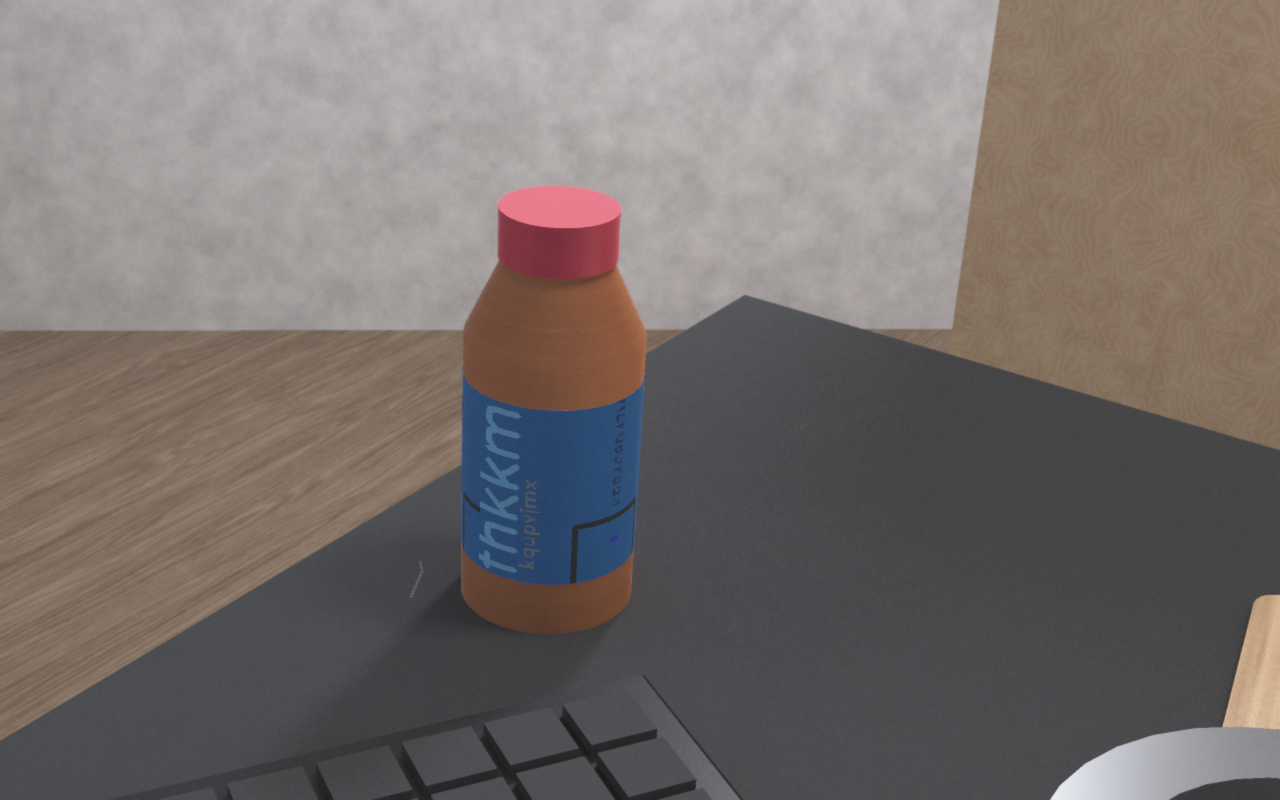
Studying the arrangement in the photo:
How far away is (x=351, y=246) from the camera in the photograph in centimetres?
270.7

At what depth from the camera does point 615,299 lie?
0.431 m

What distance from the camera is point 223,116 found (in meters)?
2.593

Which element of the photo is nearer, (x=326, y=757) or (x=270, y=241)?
(x=326, y=757)

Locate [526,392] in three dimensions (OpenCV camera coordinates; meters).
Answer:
(-0.028, -0.002, 0.426)

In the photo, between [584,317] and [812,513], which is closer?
[584,317]

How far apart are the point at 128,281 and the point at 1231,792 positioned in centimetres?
252.9

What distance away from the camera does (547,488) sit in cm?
43.7

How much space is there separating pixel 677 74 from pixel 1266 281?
74.74 inches

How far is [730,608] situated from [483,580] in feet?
0.221

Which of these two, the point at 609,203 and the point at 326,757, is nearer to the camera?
the point at 326,757

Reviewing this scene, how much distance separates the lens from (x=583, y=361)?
0.424m

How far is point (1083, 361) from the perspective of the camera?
34.75 inches

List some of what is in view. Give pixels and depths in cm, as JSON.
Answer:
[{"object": "bottle", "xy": [551, 418], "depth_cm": 42.8}]

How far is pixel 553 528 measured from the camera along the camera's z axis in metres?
0.442

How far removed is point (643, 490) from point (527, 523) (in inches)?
3.57

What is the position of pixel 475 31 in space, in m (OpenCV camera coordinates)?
(-0.242, -0.541, 2.584)

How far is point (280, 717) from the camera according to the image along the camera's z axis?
1.373 ft
